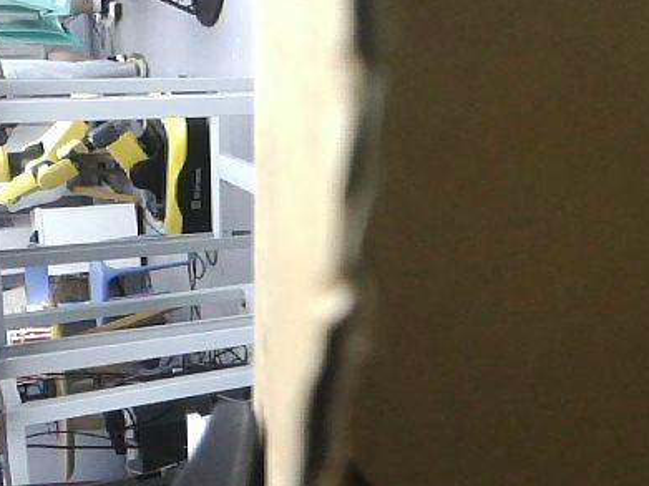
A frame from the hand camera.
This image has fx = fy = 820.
What is the distance between the camera and pixel (243, 244) in metres? A rough figure will do.
3.1 m
Tell me the distance between the camera and pixel (259, 433). [metres] A rough figure will do.
0.1 m
Camera-wise, pixel (50, 10) or pixel (80, 408), which is closer?
pixel (80, 408)
Determine whether pixel (224, 330) is located at a distance greater than 4.3 m from the camera. (Y/N)
N
What's the length of the vector from pixel (80, 408) to pixel (243, 244) in metres? A rough figure will do.
1.4 m
